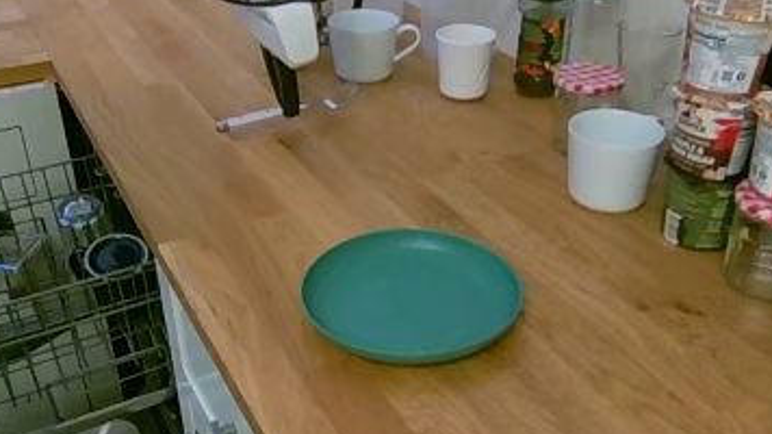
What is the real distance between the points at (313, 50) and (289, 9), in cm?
5.3
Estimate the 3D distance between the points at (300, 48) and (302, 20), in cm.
3.1
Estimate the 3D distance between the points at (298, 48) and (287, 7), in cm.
4.6
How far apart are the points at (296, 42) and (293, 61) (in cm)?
2.2
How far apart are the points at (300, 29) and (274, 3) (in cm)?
3.9
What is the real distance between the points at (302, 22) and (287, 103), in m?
0.15
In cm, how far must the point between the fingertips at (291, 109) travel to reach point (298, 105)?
1.6
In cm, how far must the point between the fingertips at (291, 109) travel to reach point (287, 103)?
2.3
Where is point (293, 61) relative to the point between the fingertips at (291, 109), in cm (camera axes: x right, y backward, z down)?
1.8, 14.1, -2.9
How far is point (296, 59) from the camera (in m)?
0.93
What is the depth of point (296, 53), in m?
0.93
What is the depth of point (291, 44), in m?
0.93
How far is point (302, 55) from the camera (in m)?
0.94
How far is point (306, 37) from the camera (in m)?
0.93
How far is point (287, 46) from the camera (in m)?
0.92
